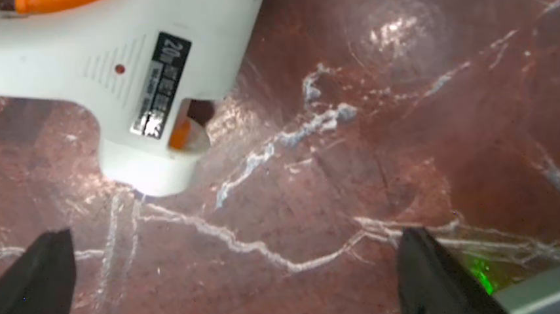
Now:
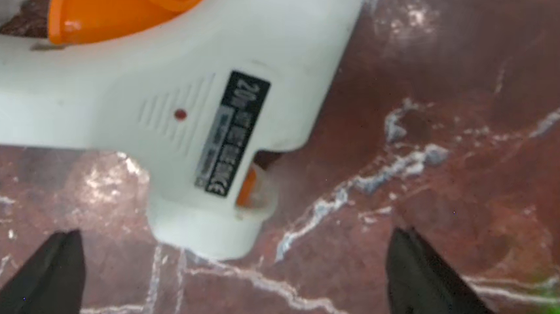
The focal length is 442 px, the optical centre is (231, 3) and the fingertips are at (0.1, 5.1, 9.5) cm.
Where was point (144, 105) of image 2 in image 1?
[90, 61]
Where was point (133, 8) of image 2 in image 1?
out of view
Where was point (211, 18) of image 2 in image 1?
out of view
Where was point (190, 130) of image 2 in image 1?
[128, 81]
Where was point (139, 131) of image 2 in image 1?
[87, 82]
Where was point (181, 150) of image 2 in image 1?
[121, 98]
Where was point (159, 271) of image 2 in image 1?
[116, 218]
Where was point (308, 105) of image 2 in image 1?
[225, 62]
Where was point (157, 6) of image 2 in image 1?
out of view
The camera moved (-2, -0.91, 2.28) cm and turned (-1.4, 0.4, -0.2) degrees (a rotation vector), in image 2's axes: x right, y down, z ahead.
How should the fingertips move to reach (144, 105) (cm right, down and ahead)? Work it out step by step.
In image 1: (90, 61)
Lens distortion: small
Corrected for the turn = (90, 61) rotated by (1.4, -0.4, 0.2) degrees = (87, 50)
Parallax in x = 87 - 144 = -57 px
Pixels from centre = 87 - 231 = -144 px
Depth = (focal length · move right - pixels from centre · move ahead) / parallax = (442 · (-2) - (-144) · 2.28) / (-57) = (-884 - (-328.32)) / (-57) = -555.68 / (-57) = 9.7 cm
Right of the camera ≈ -1.9 cm
Down from the camera ≈ 2.1 cm
From the fingertips = (right, down, depth) - fingertips = (-1.9, 2.1, 9.7) - (0.1, 5.1, 9.5) = (-2.0, -3.0, 0.2) cm
Between the fingers? no
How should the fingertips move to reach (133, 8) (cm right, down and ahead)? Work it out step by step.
In image 1: out of view, so can't triangulate
Depth ≈ 10.6 cm
Right of the camera = (x - centre x) · depth / focal length = (133 - 231) · 10.6 / 442 = -2.4 cm
Down from the camera = (y - centre y) · depth / focal length = (8 - 3) · 10.6 / 442 = 0.1 cm
From the fingertips = (right, down, depth) - fingertips = (-2.4, 0.1, 10.6) - (0.1, 5.1, 9.5) = (-2.5, -5.0, 1.1) cm
Between the fingers? no
